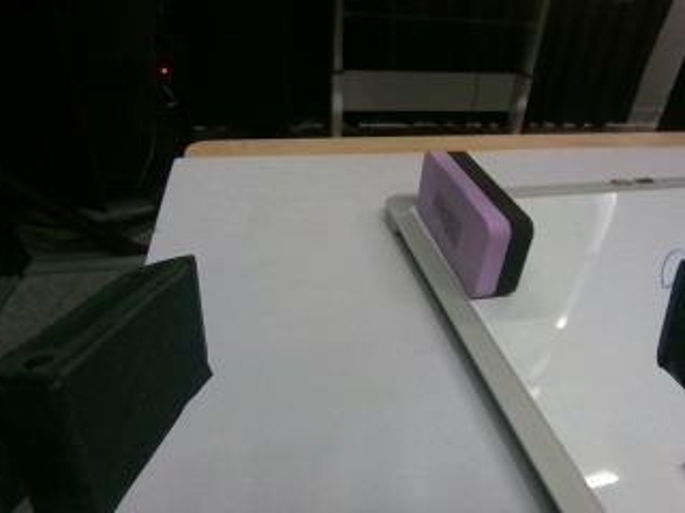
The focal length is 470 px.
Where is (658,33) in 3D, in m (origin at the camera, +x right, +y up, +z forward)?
(1.561, 1.110, 2.143)

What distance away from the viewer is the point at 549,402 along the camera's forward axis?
20.6 centimetres

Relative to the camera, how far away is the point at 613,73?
7.348 ft

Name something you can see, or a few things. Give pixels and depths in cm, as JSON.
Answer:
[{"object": "eraser", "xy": [474, 223], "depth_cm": 25.4}]

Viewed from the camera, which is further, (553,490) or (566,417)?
(566,417)

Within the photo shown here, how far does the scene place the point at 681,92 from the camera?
1.270 meters

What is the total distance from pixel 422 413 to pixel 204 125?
189.2cm

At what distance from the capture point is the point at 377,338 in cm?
24.5

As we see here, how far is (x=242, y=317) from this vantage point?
0.849 ft

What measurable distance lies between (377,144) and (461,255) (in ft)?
0.975

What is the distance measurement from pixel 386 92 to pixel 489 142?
4.500ft

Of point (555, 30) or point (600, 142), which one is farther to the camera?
point (555, 30)

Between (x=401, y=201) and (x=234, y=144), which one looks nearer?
(x=401, y=201)

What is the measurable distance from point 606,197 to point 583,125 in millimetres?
2386

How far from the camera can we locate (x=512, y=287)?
25.9 centimetres

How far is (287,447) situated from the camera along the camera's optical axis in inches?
7.68

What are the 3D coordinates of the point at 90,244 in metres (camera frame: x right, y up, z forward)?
(-0.729, 0.034, 1.427)

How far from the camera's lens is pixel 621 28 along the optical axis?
2109 millimetres
